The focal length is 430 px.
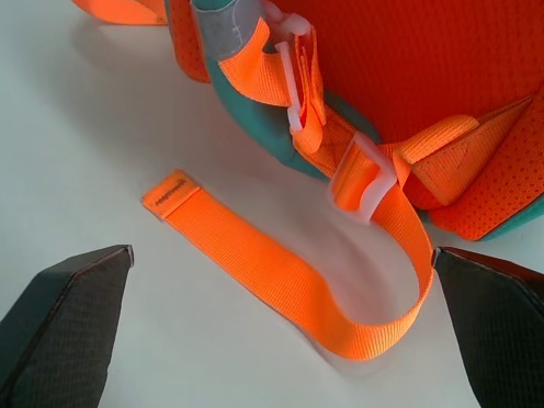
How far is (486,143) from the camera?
0.145 m

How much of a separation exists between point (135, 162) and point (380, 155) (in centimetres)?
11.8

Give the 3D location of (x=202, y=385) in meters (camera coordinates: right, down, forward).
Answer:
(-0.026, 0.067, 0.155)

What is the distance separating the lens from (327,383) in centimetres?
15.6

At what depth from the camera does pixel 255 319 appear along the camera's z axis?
170 mm

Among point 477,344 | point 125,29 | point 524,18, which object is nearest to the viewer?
point 477,344

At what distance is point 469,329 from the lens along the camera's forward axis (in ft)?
0.283

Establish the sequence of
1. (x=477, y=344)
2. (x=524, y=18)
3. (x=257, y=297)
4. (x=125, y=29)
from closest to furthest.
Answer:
(x=477, y=344)
(x=524, y=18)
(x=257, y=297)
(x=125, y=29)

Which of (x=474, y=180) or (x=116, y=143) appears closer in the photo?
(x=474, y=180)

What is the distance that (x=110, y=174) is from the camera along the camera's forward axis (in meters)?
0.204

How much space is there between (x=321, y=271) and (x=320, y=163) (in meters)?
0.045

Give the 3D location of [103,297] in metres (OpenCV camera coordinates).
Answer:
(-0.033, 0.018, 0.082)

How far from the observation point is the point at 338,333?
16.0 centimetres

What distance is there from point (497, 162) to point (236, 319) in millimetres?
109

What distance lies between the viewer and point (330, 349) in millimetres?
160

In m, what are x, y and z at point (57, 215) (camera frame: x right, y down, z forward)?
(-0.097, 0.005, 0.190)

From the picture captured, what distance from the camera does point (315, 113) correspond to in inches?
6.24

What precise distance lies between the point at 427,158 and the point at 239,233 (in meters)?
0.083

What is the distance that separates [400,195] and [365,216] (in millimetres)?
14

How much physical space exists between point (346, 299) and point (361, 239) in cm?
2.9

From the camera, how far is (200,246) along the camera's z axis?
185 mm
